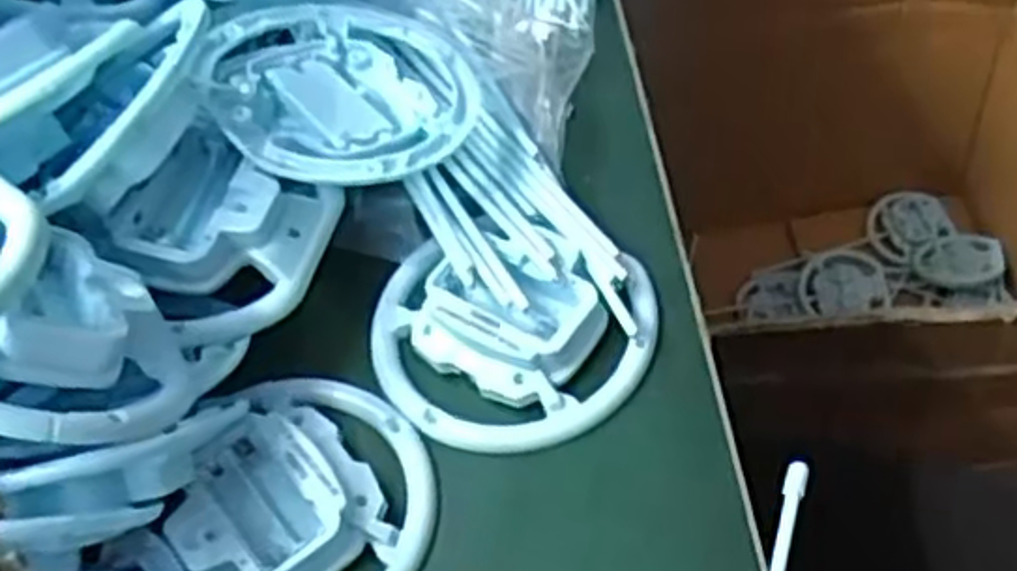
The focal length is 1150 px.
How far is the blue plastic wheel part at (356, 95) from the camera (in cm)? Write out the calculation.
Edge pixels: (198, 75), (482, 111)
True span ≈ 10.8 cm
Span in the image = sqrt((482 - 198)^2 + (111 - 75)^2) = 286 px
Depth = focal length * true span / span in the image = 1150 * 10.8 / 286 = 43.4 cm
